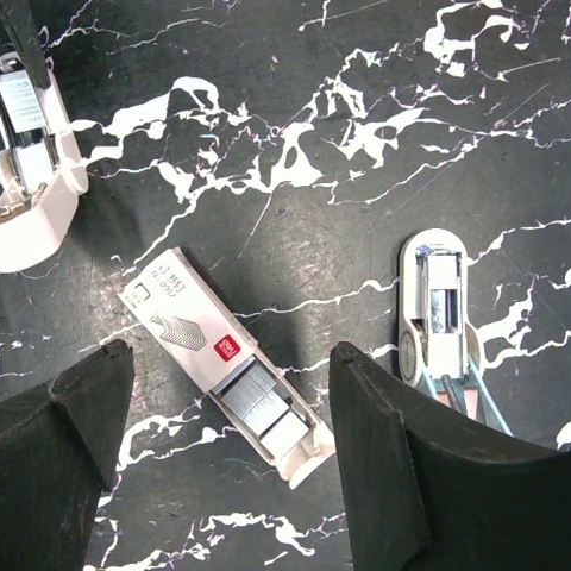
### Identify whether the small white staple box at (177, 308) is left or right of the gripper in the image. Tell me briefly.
left

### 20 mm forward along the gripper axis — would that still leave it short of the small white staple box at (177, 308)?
Yes

